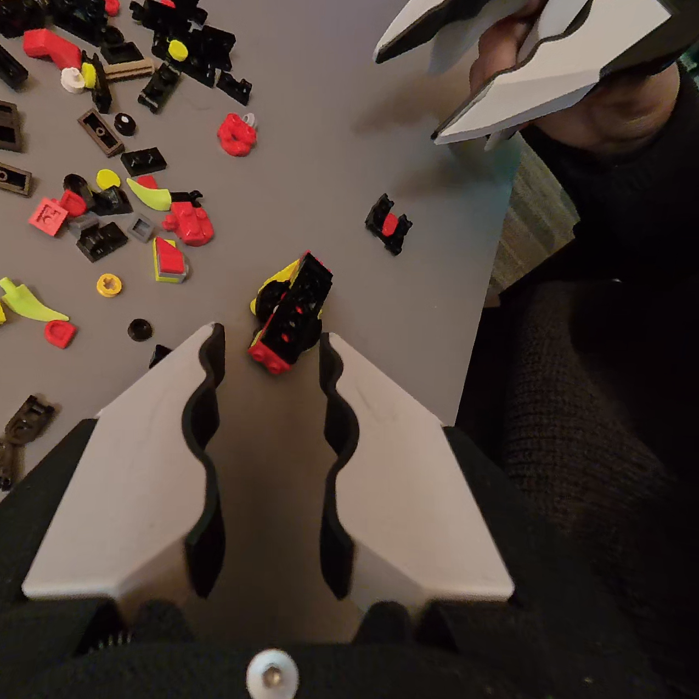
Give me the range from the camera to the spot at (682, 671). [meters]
about 0.175 m
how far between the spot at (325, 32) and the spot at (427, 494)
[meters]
about 0.298 m
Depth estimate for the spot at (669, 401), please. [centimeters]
about 24.0 cm
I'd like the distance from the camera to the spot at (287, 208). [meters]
about 0.216 m
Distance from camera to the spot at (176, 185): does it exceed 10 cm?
yes
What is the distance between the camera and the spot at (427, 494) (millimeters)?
about 80 mm
